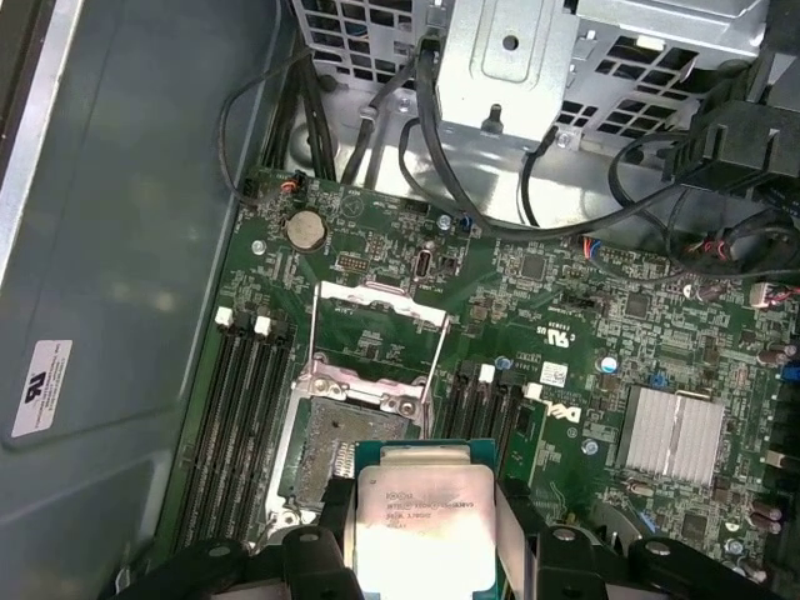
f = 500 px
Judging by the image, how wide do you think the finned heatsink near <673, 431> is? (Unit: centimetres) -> Somewhere near 4.6cm.
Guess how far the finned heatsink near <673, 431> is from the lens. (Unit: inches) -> Approximately 9.7in.
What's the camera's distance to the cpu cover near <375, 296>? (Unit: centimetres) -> It's roughly 26.5cm from the lens.
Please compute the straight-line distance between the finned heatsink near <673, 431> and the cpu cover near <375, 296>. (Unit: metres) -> My estimate is 0.166m.
